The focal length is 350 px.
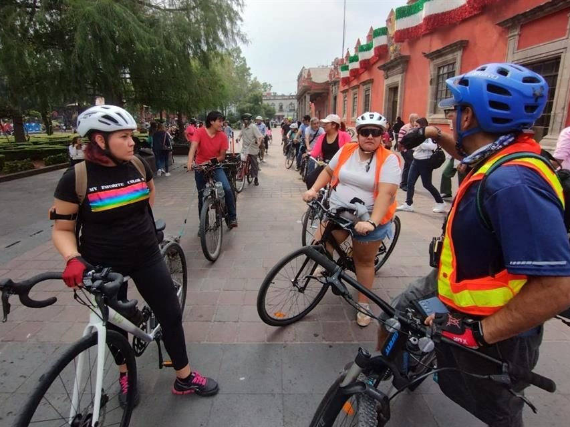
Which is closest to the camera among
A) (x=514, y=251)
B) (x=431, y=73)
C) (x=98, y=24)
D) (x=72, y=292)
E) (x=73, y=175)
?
(x=514, y=251)

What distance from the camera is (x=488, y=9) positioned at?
1080 cm

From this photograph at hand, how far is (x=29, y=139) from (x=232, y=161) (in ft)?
75.9

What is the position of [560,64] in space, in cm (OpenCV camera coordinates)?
(650, -353, 854)

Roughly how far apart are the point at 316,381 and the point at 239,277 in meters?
1.83

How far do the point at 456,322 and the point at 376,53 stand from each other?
20.8 metres

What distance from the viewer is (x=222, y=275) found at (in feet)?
13.2

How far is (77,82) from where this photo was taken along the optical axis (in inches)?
431

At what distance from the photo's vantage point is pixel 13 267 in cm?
429

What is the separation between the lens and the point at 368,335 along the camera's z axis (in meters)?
2.92

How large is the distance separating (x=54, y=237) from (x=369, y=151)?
228 centimetres

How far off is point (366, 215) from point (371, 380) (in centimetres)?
141

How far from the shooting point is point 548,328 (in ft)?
9.95

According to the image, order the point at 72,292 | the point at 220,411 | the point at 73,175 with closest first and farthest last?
the point at 73,175
the point at 220,411
the point at 72,292

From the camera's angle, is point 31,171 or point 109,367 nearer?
point 109,367

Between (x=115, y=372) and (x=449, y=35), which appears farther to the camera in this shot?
(x=449, y=35)

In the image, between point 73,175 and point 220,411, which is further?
point 220,411

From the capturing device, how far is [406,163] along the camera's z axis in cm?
826

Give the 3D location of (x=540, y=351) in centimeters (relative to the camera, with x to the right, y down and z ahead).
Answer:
(195, 106, 277)

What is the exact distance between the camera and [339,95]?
31.7 meters

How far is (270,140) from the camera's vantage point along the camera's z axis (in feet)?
87.3

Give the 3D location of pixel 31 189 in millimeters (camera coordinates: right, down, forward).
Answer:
(-6934, -666, 9351)

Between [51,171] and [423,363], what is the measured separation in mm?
14485
